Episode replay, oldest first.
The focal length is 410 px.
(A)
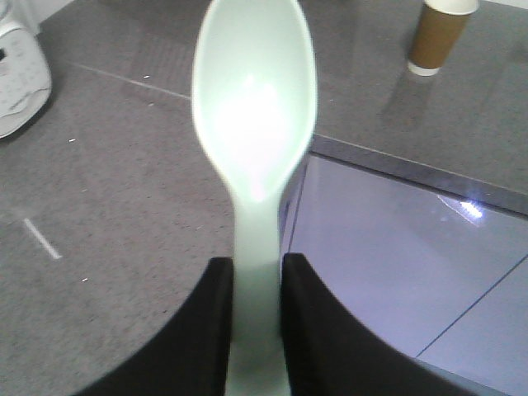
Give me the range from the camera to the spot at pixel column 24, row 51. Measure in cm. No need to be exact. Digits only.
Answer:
57
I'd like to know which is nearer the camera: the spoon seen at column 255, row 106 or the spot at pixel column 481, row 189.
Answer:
spoon seen at column 255, row 106
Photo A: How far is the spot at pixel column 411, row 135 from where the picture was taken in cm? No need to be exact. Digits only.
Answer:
67
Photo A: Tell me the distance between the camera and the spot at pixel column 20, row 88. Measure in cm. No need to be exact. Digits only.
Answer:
60
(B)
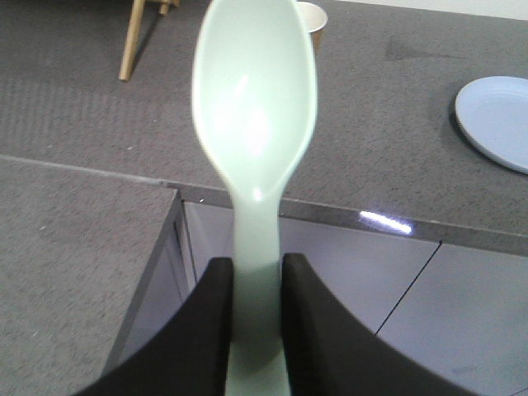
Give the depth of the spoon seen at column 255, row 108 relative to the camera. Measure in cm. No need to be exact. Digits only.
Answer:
14
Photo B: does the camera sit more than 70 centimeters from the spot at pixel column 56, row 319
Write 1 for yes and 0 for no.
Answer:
0
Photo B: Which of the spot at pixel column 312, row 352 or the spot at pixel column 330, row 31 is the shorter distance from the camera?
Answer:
spot at pixel column 312, row 352
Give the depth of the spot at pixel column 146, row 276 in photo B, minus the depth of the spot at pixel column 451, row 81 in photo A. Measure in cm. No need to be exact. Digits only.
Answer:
-24
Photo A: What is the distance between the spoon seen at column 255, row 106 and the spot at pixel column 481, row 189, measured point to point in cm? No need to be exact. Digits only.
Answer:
58
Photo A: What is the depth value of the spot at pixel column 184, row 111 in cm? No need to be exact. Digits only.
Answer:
70
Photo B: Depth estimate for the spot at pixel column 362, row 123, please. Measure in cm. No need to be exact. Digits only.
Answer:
69
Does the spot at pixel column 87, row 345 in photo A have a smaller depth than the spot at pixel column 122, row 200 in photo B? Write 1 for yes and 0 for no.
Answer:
1
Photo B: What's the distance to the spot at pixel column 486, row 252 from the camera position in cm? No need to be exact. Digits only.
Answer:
59
